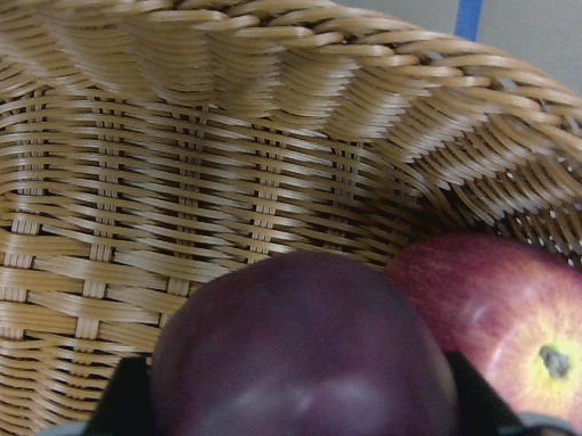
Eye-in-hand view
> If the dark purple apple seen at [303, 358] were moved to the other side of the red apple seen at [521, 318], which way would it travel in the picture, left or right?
right
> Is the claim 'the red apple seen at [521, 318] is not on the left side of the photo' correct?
yes
